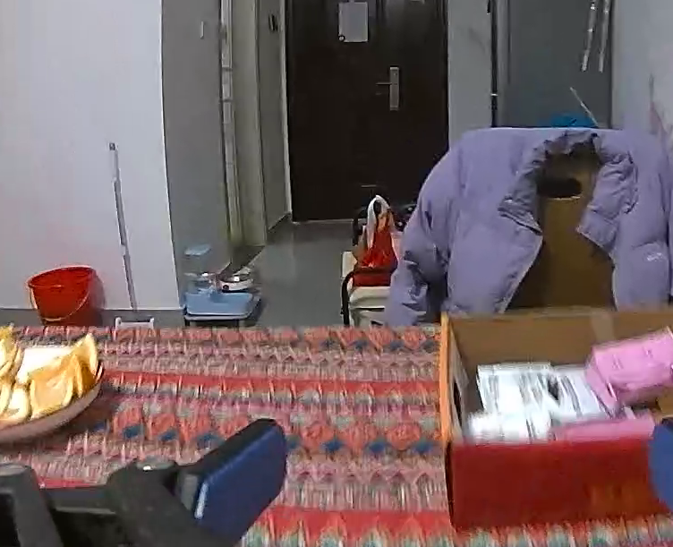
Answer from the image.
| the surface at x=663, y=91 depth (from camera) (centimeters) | 212 |
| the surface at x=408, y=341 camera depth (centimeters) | 70 |
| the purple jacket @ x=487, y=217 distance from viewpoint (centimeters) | 127 |
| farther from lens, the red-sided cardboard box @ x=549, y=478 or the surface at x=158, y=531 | red-sided cardboard box @ x=549, y=478 |
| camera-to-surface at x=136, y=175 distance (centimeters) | 278 |
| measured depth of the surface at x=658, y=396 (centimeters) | 50 |
